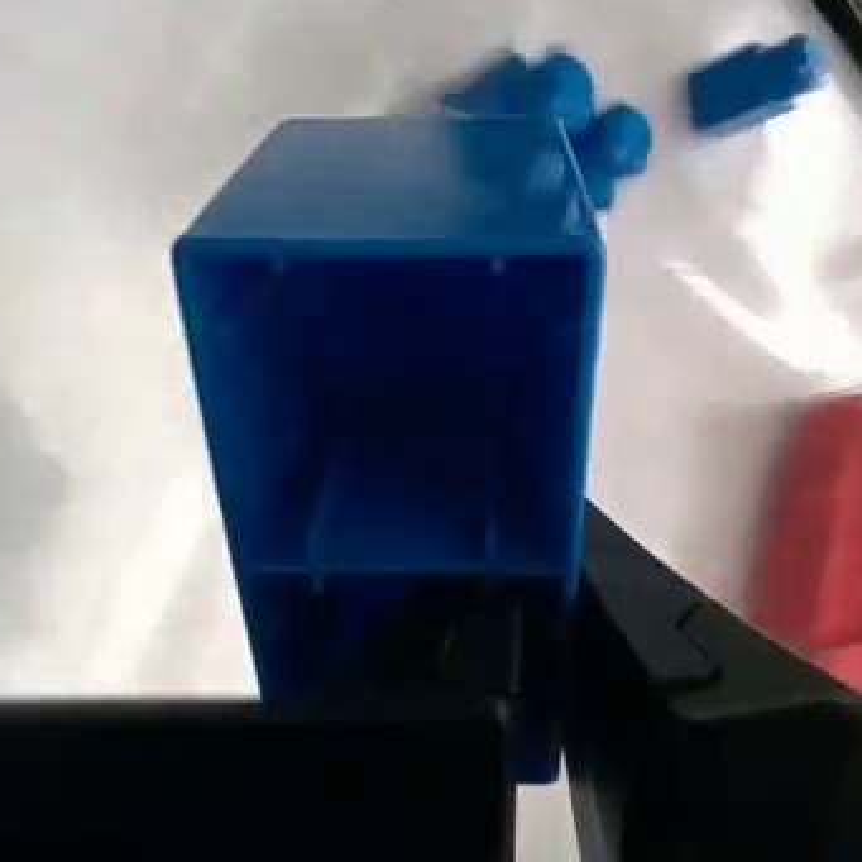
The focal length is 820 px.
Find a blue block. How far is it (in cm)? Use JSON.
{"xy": [393, 367], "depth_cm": 10.9}
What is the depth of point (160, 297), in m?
0.231
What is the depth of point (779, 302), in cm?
44.4
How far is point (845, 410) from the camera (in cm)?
43.2
